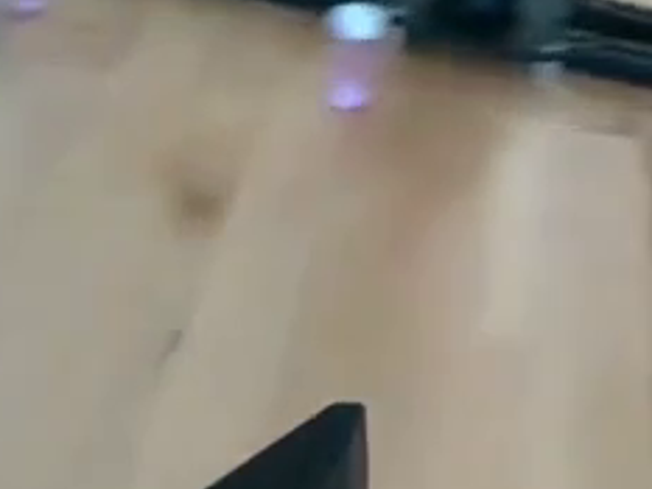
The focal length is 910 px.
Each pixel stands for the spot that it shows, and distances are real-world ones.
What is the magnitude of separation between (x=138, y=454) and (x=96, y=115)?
222mm

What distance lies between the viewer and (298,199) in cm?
51.7

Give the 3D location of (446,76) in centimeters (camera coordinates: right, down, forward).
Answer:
(8.2, -11.2, 60.5)

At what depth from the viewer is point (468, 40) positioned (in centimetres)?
61.6

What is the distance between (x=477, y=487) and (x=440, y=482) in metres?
0.02

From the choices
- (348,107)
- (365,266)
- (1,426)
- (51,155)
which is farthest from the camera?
(348,107)

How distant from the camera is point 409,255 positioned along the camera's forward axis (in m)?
0.49

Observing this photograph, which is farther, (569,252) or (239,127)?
(239,127)

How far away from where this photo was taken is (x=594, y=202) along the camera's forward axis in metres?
0.54

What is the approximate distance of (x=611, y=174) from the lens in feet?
1.82

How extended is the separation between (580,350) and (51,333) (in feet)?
0.84

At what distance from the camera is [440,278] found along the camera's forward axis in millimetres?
486

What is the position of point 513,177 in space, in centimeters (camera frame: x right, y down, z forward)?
(11.5, -4.1, 54.5)

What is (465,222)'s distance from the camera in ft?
1.69

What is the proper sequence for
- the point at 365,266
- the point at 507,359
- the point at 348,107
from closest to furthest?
1. the point at 507,359
2. the point at 365,266
3. the point at 348,107

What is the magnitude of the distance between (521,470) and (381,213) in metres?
0.17

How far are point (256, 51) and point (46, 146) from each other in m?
0.15

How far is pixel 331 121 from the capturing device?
565mm

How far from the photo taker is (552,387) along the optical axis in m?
0.44

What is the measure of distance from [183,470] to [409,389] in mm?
110

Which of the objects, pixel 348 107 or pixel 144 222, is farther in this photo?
pixel 348 107

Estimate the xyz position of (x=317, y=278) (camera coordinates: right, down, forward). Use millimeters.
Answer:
(-2, 17, 480)
